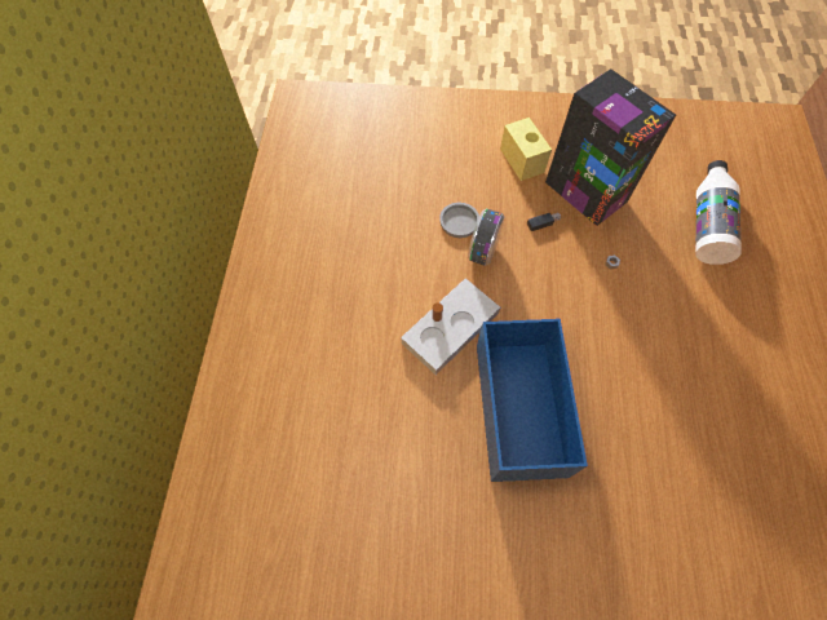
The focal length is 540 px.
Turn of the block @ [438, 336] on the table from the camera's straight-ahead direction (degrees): 46
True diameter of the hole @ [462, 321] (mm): 36
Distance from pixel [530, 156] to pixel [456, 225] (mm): 166
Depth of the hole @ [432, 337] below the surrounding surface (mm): 6
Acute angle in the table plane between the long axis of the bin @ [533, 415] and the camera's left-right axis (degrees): 87
